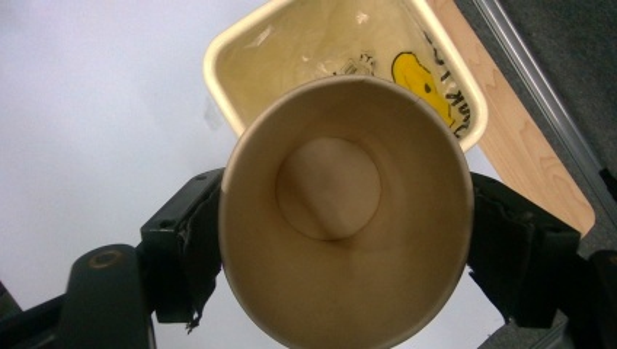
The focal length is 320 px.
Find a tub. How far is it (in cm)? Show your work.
Position in the image: (224, 55)
Opposite edges: (204, 58), (471, 77)
Apparent span = √((471 - 204)² + (77 - 58)²) = 268 px
Physical span ≈ 18.0 cm
Depth = focal length × physical span / apparent span = 320 × 18.0 / 268 = 21.5 cm
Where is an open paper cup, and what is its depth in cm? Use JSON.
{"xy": [342, 218], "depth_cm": 16.2}
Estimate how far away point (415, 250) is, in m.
0.103
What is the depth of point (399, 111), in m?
0.088
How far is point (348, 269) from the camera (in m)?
0.127
